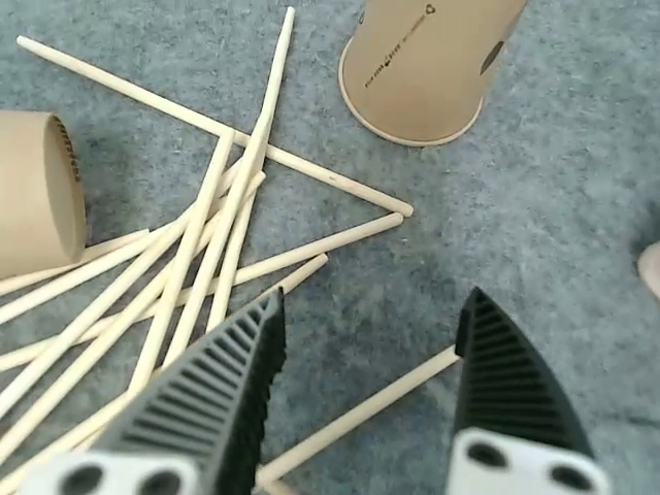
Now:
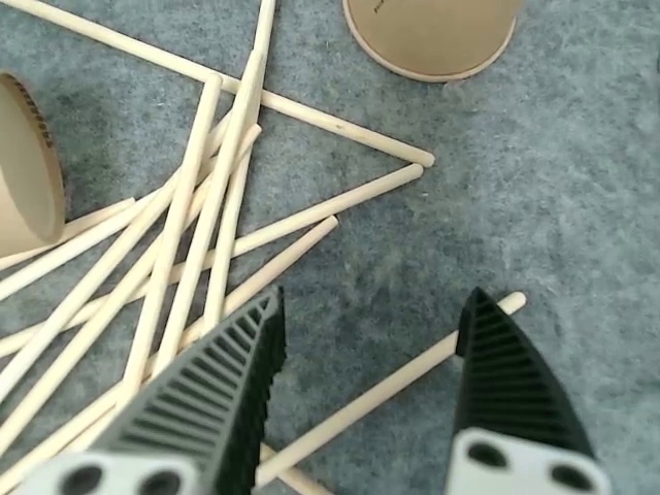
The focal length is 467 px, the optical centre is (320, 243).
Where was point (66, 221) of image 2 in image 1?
[86, 246]
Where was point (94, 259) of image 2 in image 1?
[108, 281]
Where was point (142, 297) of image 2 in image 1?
[150, 317]
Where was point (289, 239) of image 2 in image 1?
[284, 272]
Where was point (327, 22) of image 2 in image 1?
[325, 92]
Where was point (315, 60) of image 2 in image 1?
[313, 122]
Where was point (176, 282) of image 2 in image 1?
[183, 304]
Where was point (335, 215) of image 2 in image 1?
[326, 252]
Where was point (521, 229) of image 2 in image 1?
[487, 273]
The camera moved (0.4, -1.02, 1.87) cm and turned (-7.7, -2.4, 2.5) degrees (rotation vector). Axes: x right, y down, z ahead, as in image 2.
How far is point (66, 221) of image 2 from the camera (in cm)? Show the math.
In image 1: (86, 246)
Lens distortion: small
With the camera's turn undone = (86, 246) rotated by (7.7, 2.4, -2.5) degrees = (108, 193)
Disparity in x = 108 - 66 = 42 px
Pixels from centre = 108 - 320 = -212 px
Depth = (focal length * move right - pixels from centre * move ahead) / disparity = (467 * 0.4 - (-212) * 1.87) / 42 = (186.8 - (-396.44)) / 42 = 583.24 / 42 = 13.9 cm
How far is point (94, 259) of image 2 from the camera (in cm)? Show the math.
In image 1: (108, 281)
Lens distortion: small
With the camera's turn undone = (108, 281) rotated by (7.7, 2.4, -2.5) degrees = (132, 227)
Disparity in x = 132 - 94 = 38 px
Pixels from centre = 132 - 320 = -188 px
Depth = (focal length * move right - pixels from centre * move ahead) / disparity = (467 * 0.4 - (-188) * 1.87) / 38 = (186.8 - (-351.56)) / 38 = 538.36 / 38 = 14.2 cm
